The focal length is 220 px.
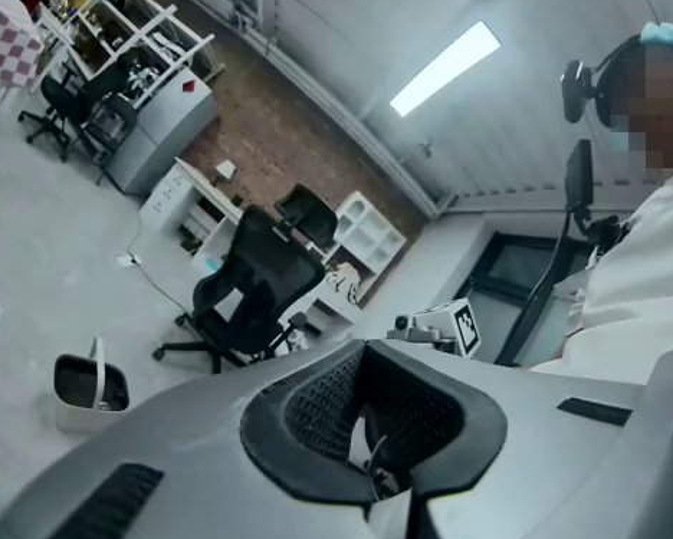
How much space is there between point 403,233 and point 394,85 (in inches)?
81.64

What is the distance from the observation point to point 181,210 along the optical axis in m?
2.268

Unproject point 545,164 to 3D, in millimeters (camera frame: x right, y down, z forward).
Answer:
(1934, -913, 1329)

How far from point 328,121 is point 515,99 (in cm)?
238.0

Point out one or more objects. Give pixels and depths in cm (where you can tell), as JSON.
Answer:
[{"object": "black office chair", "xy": [249, 286], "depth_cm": 108.2}, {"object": "container", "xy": [89, 387]}]

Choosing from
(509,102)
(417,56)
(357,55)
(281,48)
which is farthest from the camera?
(281,48)

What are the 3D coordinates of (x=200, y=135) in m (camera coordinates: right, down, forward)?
(-1.898, -1.731, 2.387)

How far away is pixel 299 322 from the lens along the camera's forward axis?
4.428 feet

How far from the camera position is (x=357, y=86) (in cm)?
215.7

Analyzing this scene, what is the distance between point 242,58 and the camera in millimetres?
2200

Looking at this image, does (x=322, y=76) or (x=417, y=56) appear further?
(x=322, y=76)

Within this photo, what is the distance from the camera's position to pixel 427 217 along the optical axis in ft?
10.620

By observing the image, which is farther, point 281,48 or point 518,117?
point 281,48

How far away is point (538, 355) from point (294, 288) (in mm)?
1927

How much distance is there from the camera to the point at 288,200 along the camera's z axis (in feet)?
3.474

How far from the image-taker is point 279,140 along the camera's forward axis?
2614mm

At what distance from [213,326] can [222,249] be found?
1.543 meters

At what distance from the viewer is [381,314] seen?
2877mm
